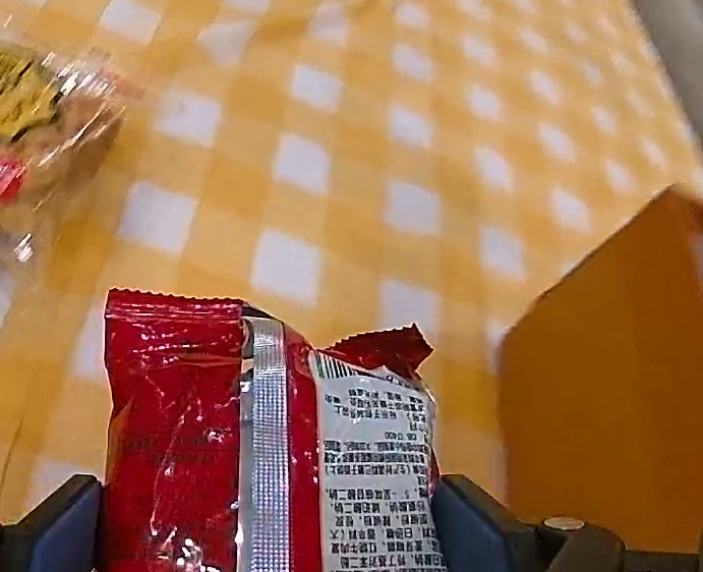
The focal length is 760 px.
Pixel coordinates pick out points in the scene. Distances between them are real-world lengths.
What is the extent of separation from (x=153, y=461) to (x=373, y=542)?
0.140 ft

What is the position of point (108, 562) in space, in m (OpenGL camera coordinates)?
(-0.041, -0.048, -0.120)

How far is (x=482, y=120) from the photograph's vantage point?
439 millimetres

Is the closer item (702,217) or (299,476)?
(299,476)

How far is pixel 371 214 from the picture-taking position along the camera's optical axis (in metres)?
0.34

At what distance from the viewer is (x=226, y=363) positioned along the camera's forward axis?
0.14 m

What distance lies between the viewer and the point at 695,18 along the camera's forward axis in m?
0.96

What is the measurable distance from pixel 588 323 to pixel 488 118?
0.20 metres

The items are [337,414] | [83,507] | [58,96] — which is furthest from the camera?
[58,96]

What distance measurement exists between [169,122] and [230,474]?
220 millimetres

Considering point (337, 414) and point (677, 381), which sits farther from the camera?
point (677, 381)

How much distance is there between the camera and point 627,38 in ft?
2.19

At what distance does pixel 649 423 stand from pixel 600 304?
0.190ft

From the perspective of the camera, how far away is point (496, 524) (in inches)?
4.64

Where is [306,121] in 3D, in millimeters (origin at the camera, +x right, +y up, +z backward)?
(-21, 79, -358)

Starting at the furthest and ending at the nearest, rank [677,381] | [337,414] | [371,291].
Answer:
[371,291]
[677,381]
[337,414]

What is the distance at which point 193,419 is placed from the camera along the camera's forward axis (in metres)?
0.14

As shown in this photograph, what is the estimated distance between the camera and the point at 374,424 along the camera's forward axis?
14.6cm

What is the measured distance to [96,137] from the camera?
9.79 inches

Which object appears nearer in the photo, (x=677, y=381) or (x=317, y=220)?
(x=677, y=381)

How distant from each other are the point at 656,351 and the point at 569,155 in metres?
0.26

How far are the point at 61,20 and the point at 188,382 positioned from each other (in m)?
0.25

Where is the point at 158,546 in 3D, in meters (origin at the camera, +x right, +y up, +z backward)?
(-0.033, -0.045, -0.121)
